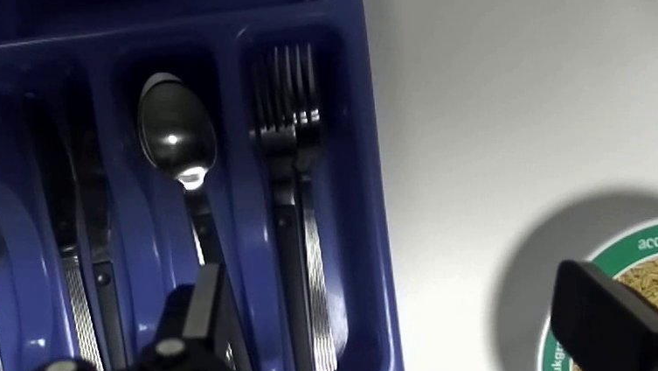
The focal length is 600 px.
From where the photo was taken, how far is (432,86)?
1.236 ft

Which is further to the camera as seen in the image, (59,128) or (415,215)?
(415,215)

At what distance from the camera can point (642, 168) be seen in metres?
0.397

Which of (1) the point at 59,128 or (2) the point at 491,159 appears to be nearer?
(1) the point at 59,128

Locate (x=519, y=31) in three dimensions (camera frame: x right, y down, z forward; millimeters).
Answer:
(115, -93, 382)

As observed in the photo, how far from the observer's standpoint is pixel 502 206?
15.20 inches

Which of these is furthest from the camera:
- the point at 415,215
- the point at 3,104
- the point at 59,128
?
the point at 415,215

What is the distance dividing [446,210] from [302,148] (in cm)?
9.9

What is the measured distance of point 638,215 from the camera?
0.398 metres

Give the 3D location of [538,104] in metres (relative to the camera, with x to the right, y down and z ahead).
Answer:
(0.128, -0.049, 0.386)

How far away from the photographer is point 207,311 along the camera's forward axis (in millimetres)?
128

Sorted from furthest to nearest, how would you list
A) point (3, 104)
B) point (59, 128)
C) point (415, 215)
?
point (415, 215) → point (59, 128) → point (3, 104)

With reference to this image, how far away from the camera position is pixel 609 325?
0.458 feet

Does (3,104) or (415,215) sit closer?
(3,104)

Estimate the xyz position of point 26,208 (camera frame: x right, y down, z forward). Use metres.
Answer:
(-0.174, 0.013, 0.330)

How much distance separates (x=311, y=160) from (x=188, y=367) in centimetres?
26.2

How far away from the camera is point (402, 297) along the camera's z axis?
37.9 cm

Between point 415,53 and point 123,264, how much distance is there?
8.61 inches

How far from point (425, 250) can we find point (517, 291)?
0.066m

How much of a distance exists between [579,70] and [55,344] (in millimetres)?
360

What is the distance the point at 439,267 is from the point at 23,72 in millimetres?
271

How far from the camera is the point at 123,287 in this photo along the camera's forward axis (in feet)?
1.149

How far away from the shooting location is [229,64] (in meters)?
0.316
